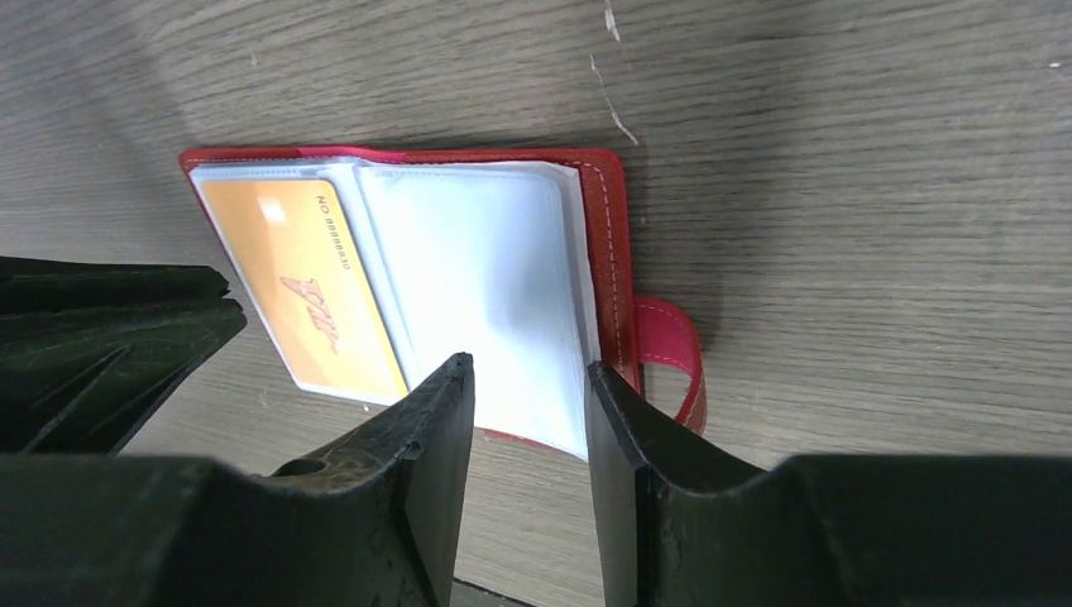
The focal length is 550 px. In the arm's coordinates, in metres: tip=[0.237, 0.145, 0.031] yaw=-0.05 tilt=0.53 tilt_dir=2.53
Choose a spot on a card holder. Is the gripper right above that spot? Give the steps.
Card holder: at (607, 253)
Where the gripper would land: (539, 352)
Gap right in the image ≈ 0.016 m
Gap up in the image ≈ 0.035 m
Image right, in the arm's axes = (cos(yaw), sin(yaw)) = (cos(-0.05), sin(-0.05)) = (0.999, -0.050)
Image up, in the arm's axes = (-sin(yaw), cos(yaw)) = (0.050, 0.999)
Move = gap right × image right + gap up × image up = 0.016 × (0.999, -0.050) + 0.035 × (0.050, 0.999) = (0.018, 0.034) m
Goal = tip + move = (0.237, 0.145) + (0.018, 0.034) = (0.255, 0.179) m
Distance to move = √(0.018² + 0.034²) = 0.038 m
Lined up (within 0.02 m)? 0.038 ≥ 0.02, so no
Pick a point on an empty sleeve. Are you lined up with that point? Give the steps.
Empty sleeve: at (481, 278)
Where the gripper would land: (539, 352)
Gap right in the image ≈ -0.018 m
Gap up in the image ≈ 0.019 m
Image right, in the arm's axes = (cos(yaw), sin(yaw)) = (cos(-0.05), sin(-0.05)) = (0.999, -0.050)
Image up, in the arm's axes = (-sin(yaw), cos(yaw)) = (0.050, 0.999)
Move = gap right × image right + gap up × image up = -0.018 × (0.999, -0.050) + 0.019 × (0.050, 0.999) = (-0.017, 0.020) m
Goal = tip + move = (0.237, 0.145) + (-0.017, 0.020) = (0.220, 0.165) m
Distance to move = √((-0.017)² + 0.020²) = 0.026 m
Lined up (within 0.02 m)? 0.026 ≥ 0.02, so no
